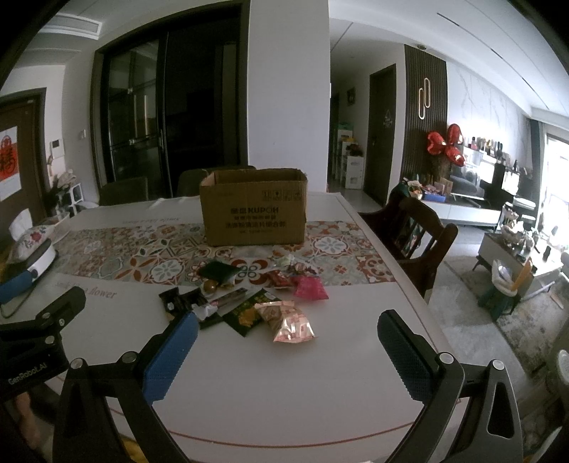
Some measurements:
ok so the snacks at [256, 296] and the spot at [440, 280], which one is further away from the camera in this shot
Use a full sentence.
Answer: Between the snacks at [256, 296] and the spot at [440, 280], the more distant from the lens is the spot at [440, 280].
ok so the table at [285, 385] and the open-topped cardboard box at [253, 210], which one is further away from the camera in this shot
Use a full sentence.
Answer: Between the table at [285, 385] and the open-topped cardboard box at [253, 210], the more distant from the lens is the open-topped cardboard box.
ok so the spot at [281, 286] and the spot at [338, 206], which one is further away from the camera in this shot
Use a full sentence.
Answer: Between the spot at [281, 286] and the spot at [338, 206], the more distant from the lens is the spot at [338, 206].
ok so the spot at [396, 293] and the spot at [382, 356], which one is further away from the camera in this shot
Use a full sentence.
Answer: Between the spot at [396, 293] and the spot at [382, 356], the more distant from the lens is the spot at [396, 293].
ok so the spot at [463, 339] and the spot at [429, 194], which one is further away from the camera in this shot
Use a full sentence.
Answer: Between the spot at [463, 339] and the spot at [429, 194], the more distant from the lens is the spot at [429, 194].
